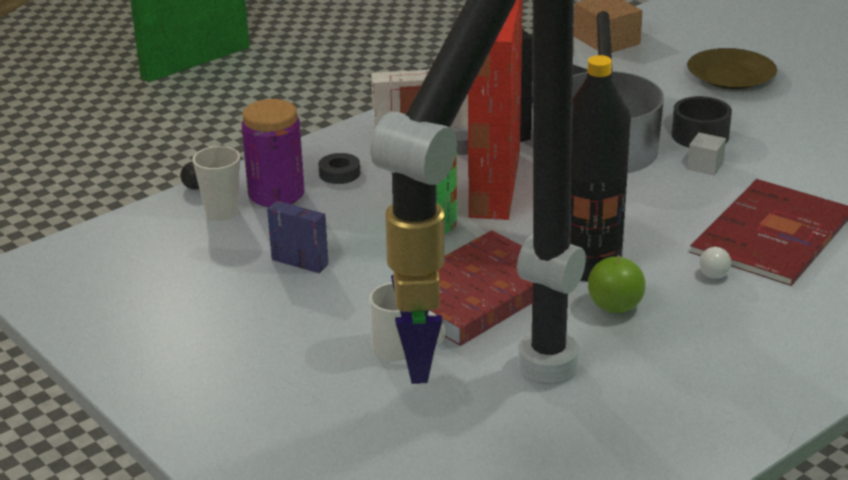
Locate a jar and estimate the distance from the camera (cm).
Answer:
[272, 152], 214.7 cm

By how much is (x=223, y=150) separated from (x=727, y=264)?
0.74 m

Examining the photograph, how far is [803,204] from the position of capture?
7.090 feet

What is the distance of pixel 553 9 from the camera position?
156.8cm

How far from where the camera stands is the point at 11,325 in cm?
196.2

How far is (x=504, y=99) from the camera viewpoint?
2.06 meters

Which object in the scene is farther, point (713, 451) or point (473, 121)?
point (473, 121)

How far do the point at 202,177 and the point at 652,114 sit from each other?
2.222 feet

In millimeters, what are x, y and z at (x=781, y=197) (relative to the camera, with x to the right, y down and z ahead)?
(524, -62, 2179)

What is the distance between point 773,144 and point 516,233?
48.7 cm

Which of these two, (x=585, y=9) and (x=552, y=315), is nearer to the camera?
(x=552, y=315)

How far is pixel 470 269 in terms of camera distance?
200.2cm

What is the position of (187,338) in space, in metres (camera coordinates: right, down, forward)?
(-0.307, 0.128, 1.929)

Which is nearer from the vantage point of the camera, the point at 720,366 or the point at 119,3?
the point at 720,366

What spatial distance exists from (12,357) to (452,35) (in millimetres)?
2101

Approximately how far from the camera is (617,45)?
103.56 inches

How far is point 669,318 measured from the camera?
194.7cm

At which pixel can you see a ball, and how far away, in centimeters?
(715, 263), 199.7 centimeters

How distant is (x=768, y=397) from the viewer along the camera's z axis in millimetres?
1804
